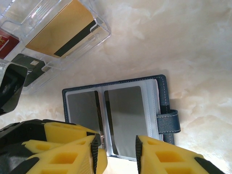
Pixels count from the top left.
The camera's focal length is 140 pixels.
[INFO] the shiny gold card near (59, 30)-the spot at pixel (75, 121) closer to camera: the shiny gold card near (59, 30)
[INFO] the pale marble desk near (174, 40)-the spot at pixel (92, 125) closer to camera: the pale marble desk near (174, 40)
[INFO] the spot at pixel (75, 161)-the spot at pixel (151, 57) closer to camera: the spot at pixel (75, 161)
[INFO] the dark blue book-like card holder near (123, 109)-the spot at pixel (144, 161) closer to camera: the spot at pixel (144, 161)
